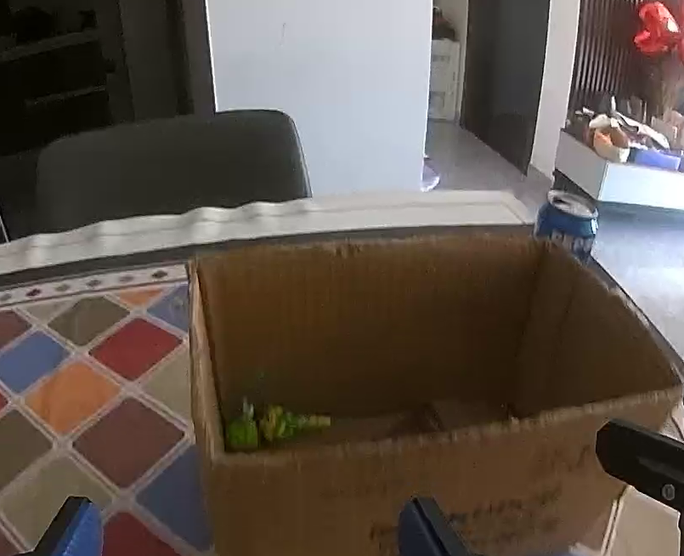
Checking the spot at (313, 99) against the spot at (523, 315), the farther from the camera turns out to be the spot at (313, 99).
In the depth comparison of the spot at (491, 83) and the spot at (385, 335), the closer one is the spot at (385, 335).
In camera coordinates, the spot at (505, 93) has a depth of 10ft.
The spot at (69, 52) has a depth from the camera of 9ft.
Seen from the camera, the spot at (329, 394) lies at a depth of 1ft.
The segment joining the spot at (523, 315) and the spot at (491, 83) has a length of 11ft.
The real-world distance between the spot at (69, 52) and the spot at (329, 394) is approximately 10ft.
